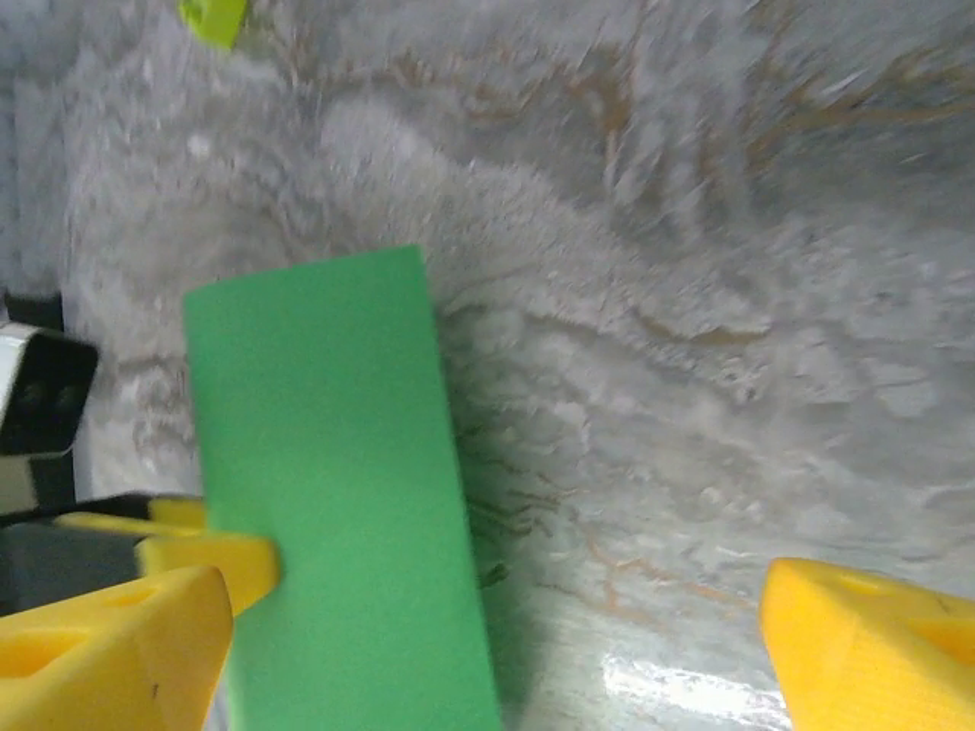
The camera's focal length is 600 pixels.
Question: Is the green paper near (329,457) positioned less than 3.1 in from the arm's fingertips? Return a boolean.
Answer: false

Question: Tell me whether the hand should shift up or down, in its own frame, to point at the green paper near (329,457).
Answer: down

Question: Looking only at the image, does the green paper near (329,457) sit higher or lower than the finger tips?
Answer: higher

